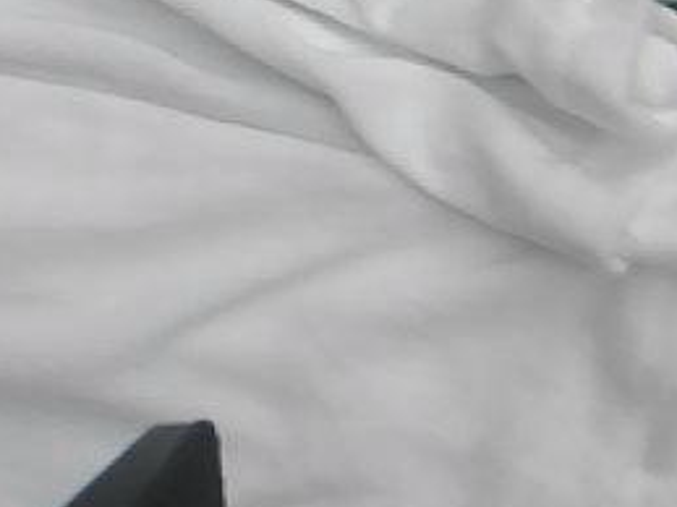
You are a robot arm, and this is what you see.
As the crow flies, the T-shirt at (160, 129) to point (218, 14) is 26 millimetres.
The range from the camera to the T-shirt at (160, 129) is 266 millimetres.
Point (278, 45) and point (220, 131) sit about 21 millimetres from each other.
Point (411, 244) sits 266 millimetres from the camera.
